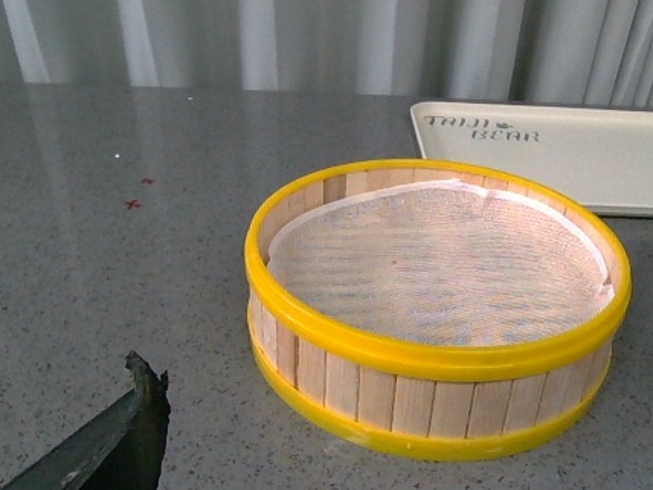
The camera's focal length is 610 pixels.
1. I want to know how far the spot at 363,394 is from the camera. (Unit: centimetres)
27.9 cm
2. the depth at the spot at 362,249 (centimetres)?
40.3 cm
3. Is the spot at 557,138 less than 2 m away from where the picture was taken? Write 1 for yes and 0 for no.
1
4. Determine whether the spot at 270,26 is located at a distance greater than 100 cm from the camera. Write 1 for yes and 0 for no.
0
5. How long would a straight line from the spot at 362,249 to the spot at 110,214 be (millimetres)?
224 mm
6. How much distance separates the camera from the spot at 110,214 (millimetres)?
504 mm
